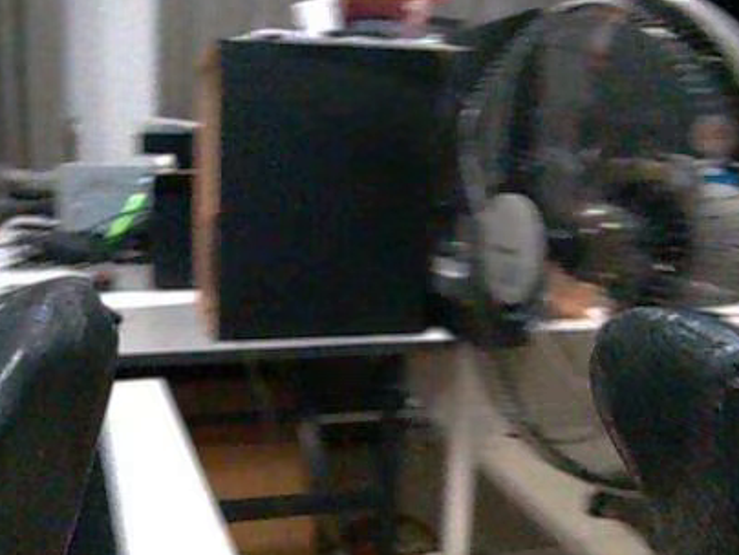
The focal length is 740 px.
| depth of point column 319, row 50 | 87.4 centimetres. |
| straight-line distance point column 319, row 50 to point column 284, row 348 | 36.3 centimetres. |
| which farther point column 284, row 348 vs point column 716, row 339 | Point column 284, row 348. |
